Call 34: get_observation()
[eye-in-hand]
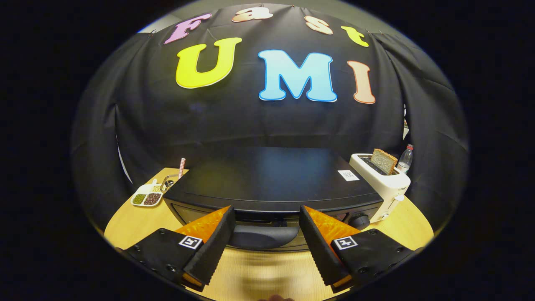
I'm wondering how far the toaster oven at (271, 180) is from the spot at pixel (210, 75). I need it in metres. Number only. 0.522
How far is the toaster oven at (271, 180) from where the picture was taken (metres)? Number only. 0.200
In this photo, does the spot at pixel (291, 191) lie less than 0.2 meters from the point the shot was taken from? yes
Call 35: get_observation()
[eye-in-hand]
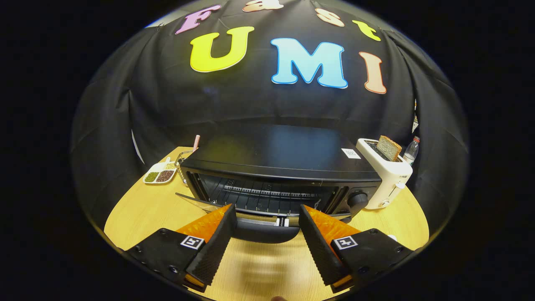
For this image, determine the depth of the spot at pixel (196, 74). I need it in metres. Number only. 0.425
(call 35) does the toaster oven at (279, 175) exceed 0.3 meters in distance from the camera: no
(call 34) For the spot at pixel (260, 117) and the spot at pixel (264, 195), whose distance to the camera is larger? spot at pixel (260, 117)
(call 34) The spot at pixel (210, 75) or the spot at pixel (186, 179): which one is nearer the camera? spot at pixel (186, 179)
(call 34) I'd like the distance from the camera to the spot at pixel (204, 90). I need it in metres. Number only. 0.436
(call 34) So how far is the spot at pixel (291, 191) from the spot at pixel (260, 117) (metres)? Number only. 0.406
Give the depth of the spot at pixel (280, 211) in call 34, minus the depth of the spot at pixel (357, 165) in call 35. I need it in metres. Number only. -0.052
